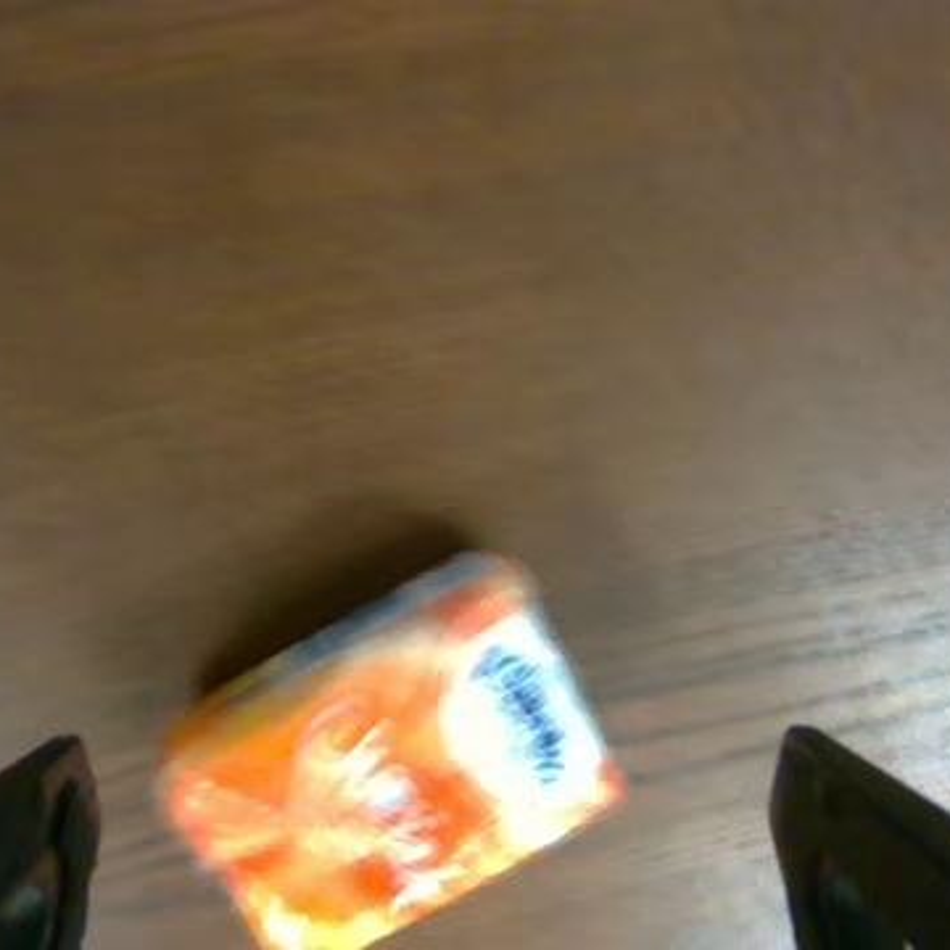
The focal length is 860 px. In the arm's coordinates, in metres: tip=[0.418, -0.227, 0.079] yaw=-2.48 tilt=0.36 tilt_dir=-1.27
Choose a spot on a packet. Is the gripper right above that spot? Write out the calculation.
Packet: pixel (394, 761)
Going straight down, the gripper lands at: (392, 627)
Error right in the image ≈ 0.000 m
Error up in the image ≈ -0.023 m
Image right, in the arm's axes = (cos(yaw), sin(yaw)) = (cos(-2.48), sin(-2.48)) = (-0.789, -0.614)
Image up, in the arm's axes = (-sin(yaw), cos(yaw)) = (0.614, -0.789)
Move = error right × image right + error up × image up = 0.000 × (-0.789, -0.614) + (-0.023) × (0.614, -0.789) = (-0.014, 0.018) m
Target = tip + move = (0.418, -0.227) + (-0.014, 0.018) = (0.404, -0.209) m
Distance to move = √((-0.014)² + 0.018²) = 0.023 m
Lined up (within 0.02 m)? 0.023 ≥ 0.02, so no
